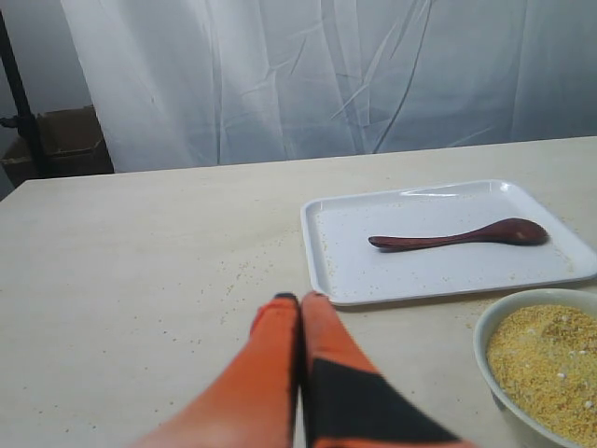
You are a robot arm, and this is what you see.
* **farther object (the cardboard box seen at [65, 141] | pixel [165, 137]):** The cardboard box seen at [65, 141].
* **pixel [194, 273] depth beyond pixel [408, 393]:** 144 millimeters.
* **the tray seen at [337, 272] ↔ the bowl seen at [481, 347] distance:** 172 millimeters.
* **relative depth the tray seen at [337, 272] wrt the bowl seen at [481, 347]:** 146 millimeters.
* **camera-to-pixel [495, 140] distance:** 847 millimeters.
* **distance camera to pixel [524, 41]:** 761 millimeters.
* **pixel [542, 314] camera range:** 353 millimeters.
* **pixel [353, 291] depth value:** 436 millimeters.
